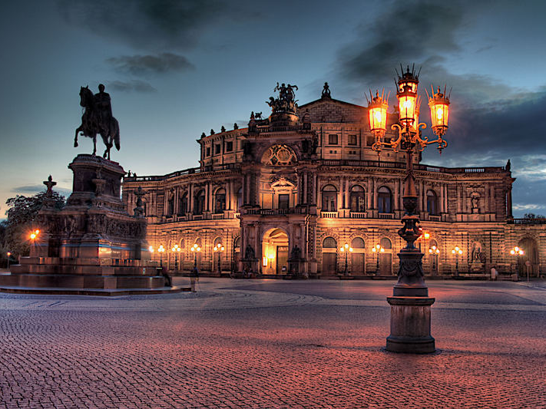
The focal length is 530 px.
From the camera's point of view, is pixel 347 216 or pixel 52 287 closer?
pixel 52 287

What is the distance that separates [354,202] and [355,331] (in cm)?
5276

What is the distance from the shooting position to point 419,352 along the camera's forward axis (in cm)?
1028

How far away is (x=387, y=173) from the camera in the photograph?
65.3 metres

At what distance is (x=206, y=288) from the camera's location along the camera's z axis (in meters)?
34.2

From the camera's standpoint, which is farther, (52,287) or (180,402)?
(52,287)

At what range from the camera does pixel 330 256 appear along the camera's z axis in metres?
64.0

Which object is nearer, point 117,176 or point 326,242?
point 117,176

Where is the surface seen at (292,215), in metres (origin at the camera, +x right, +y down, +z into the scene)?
(2.25, 1.20, 59.43)

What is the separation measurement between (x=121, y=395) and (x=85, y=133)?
67.2 ft

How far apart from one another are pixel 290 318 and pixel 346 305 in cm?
573

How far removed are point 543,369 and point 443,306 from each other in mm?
13313

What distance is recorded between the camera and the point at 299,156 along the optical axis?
61940 mm

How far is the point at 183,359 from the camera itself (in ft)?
30.4

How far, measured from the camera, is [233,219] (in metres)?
66.5

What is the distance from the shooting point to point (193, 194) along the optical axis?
71.6 meters

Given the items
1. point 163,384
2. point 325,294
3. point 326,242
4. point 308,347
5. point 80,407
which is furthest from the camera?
point 326,242

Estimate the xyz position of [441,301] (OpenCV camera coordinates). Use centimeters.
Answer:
(789, 457, 2468)

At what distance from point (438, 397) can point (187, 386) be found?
3.39 metres

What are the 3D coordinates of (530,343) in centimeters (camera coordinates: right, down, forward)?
(581, 314, 1183)

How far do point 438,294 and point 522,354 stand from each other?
2158 centimetres

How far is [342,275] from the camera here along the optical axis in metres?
60.3

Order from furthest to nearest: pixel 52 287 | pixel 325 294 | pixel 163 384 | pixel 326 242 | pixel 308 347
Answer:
pixel 326 242 > pixel 325 294 > pixel 52 287 > pixel 308 347 > pixel 163 384
